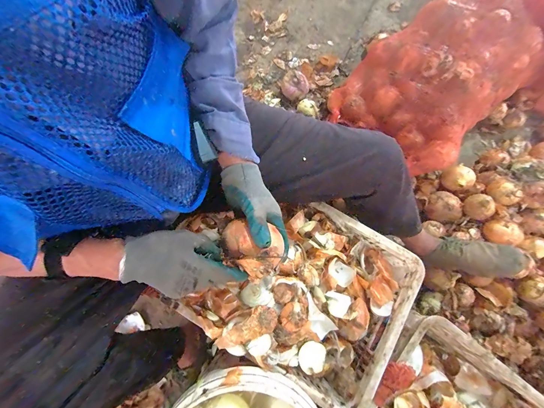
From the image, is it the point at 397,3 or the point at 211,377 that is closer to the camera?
the point at 211,377

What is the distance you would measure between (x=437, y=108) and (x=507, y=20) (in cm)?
29.6

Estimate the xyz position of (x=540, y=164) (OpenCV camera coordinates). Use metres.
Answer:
(0.838, -0.123, 0.774)

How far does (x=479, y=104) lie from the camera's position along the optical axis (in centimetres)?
72.6

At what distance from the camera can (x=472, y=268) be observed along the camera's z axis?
63.4 cm

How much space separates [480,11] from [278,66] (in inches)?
25.38

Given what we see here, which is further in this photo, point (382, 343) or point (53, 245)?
point (382, 343)

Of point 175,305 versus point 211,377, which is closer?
point 211,377

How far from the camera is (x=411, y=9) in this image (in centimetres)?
106.1

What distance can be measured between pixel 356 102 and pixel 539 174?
1.938 ft

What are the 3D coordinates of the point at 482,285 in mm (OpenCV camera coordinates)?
(625, 243, 735)

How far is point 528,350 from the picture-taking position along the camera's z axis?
688 millimetres

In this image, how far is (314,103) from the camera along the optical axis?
924 millimetres

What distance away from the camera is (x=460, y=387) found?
57.7 centimetres

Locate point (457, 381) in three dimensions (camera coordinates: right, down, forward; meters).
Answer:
(0.428, 0.410, 0.572)

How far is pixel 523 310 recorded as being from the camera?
693 millimetres

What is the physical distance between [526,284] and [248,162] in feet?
2.792

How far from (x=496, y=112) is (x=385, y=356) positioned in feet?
3.106

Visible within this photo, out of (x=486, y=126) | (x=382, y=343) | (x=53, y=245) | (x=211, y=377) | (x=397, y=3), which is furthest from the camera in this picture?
(x=397, y=3)

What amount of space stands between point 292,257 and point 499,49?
882 mm

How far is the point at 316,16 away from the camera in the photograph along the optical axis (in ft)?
3.558

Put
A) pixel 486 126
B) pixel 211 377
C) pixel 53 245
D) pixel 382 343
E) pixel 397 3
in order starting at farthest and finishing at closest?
pixel 397 3, pixel 486 126, pixel 382 343, pixel 211 377, pixel 53 245

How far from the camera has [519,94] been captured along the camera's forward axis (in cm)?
89.1
